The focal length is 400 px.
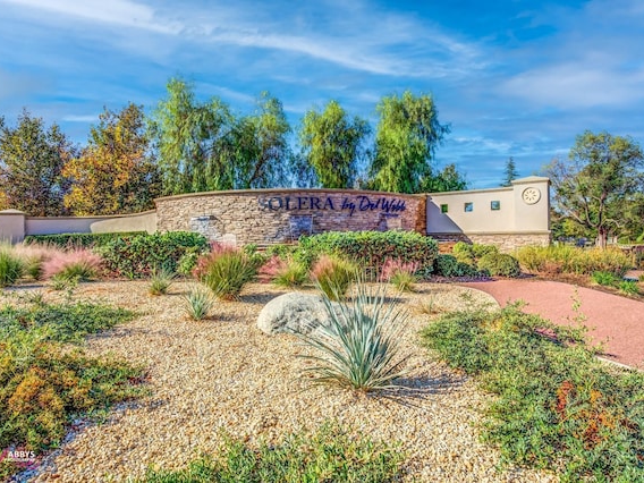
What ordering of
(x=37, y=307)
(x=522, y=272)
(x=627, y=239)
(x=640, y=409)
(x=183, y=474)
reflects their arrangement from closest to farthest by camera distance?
(x=183, y=474) → (x=640, y=409) → (x=37, y=307) → (x=522, y=272) → (x=627, y=239)

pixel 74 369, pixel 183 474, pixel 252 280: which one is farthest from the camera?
pixel 252 280

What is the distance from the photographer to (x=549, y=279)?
984 centimetres

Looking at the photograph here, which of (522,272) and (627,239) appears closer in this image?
(522,272)

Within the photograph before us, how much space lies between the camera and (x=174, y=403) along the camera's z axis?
3.23 m

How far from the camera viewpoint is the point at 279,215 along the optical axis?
592 inches

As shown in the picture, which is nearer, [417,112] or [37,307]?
[37,307]

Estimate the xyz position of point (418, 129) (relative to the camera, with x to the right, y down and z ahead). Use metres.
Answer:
(5.49, -6.32, 22.47)

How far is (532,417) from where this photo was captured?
2.81 meters

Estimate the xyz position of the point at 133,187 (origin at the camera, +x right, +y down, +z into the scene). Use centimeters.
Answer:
(-1083, -310, 2316)

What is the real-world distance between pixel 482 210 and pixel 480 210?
0.34ft

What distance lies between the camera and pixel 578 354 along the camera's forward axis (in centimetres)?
414

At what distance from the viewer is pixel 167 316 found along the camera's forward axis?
5.72m

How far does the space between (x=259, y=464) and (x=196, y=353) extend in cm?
217

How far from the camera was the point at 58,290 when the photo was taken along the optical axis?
7444mm

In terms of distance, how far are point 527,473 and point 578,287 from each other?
724cm

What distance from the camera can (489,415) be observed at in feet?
9.87

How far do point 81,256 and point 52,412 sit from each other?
682 cm

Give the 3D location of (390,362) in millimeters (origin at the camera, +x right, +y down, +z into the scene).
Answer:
(703, 1233, 4069)

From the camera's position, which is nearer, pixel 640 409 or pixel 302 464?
pixel 302 464

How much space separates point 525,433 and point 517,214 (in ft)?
53.5

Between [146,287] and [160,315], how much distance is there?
2456 millimetres

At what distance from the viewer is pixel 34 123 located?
23.2 metres
